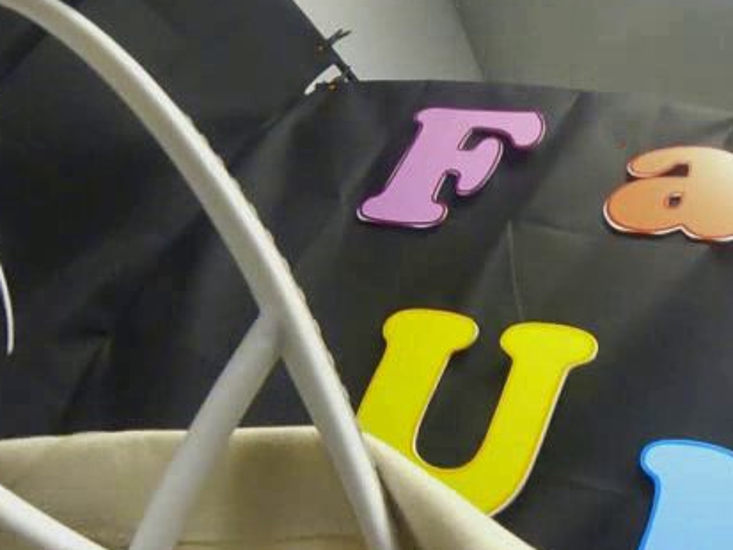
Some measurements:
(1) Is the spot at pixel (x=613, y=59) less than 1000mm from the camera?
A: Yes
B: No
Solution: B
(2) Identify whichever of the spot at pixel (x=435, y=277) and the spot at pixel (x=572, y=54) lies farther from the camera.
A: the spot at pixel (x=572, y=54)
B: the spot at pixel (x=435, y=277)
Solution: A
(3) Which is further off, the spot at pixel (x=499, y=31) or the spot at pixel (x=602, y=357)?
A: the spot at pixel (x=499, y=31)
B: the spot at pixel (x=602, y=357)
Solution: A
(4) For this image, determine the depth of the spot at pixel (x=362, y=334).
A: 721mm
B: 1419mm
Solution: A
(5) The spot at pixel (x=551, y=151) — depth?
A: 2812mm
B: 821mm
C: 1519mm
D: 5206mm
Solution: B
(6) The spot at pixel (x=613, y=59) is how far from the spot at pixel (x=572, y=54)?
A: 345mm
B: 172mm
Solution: B
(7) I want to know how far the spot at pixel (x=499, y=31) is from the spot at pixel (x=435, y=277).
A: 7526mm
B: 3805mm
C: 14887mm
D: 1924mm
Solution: D
